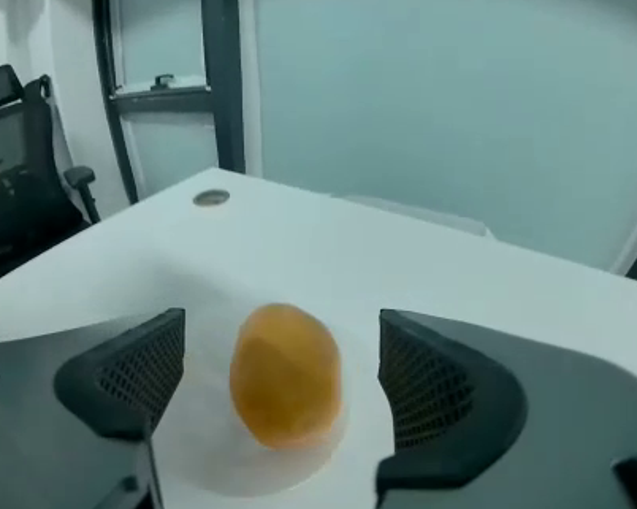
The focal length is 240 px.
Q: How far into the scene is the spot at pixel [181, 219], counting from the camera? Answer in a sentence.
A: The camera is 36.6cm from the spot at pixel [181, 219].
Q: Give me the range from the camera to the spot at pixel [149, 113]. Tell me briefly.
A: About 93.0cm from the camera.
Q: Is the spot at pixel [171, 111] more than 210cm from where the picture was taken?
A: no
Q: Say the depth of the spot at pixel [99, 211]. Tell me briefly.
A: Around 118.2cm.
